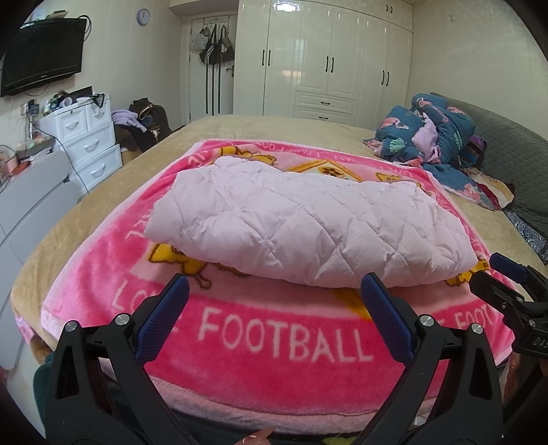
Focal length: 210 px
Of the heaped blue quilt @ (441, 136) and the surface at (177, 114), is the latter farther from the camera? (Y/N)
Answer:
Y.
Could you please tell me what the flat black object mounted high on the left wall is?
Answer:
It is a television.
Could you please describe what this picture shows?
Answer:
The picture shows a bedroom with a large bed covered by a pink blanket, a pale folded item on top, a white wardrobe behind it, and black gripper parts in the foreground.
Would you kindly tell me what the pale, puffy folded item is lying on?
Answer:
It is lying on a pink blanket spread over the bed.
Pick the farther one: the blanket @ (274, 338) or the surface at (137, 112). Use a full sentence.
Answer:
When the blanket @ (274, 338) and the surface at (137, 112) are compared by camera distance, the farther is the surface at (137, 112).
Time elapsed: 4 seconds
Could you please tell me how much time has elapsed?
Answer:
The time elapsed is 4 seconds.
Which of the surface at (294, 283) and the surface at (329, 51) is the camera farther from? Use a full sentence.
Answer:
Of the surface at (294, 283) and the surface at (329, 51), the more distant from the viewpoint is the surface at (329, 51).
